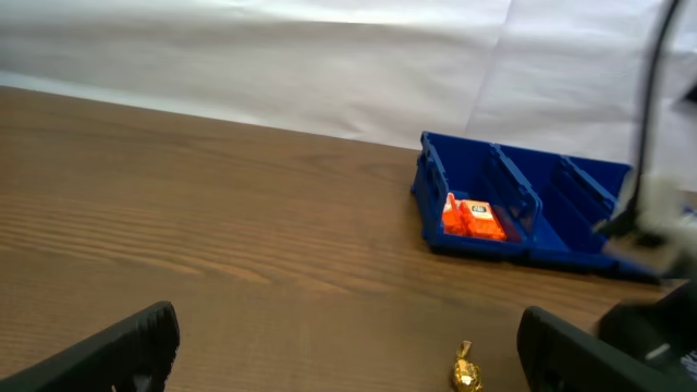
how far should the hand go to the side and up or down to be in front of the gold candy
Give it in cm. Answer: 8.5 cm to the right, 15.6 cm down.
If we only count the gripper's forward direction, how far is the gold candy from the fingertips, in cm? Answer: About 11.0 cm.
